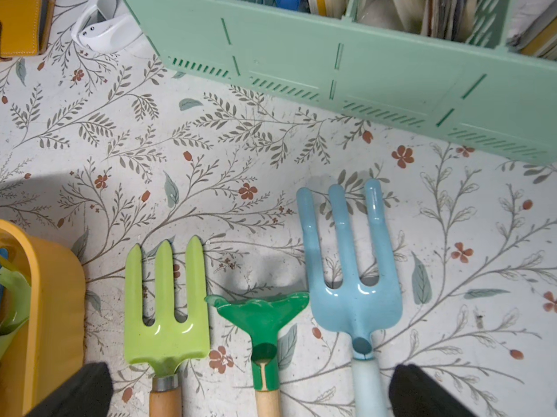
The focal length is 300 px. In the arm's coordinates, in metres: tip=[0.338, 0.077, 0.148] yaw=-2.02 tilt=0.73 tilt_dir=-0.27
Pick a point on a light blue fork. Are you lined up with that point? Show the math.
Light blue fork: pixel (357, 309)
Where the gripper would land if it went straight down: (284, 328)
Offset right in the picture ≈ 0.054 m
Offset up in the picture ≈ 0.014 m
Picture right, in the arm's axes = (cos(yaw), sin(yaw)) = (cos(-2.02), sin(-2.02)) = (-0.434, -0.901)
Picture up, in the arm's axes = (-sin(yaw), cos(yaw)) = (0.901, -0.434)
Move = offset right * picture right + offset up * picture up = 0.054 * (-0.434, -0.901) + 0.014 * (0.901, -0.434) = (-0.011, -0.055) m
Goal = tip + move = (0.338, 0.077) + (-0.011, -0.055) = (0.327, 0.022) m
Distance to move = sqrt((-0.011)^2 + (-0.055)^2) = 0.056 m
Lined up (within 0.02 m)? 0.056 >= 0.02, so no
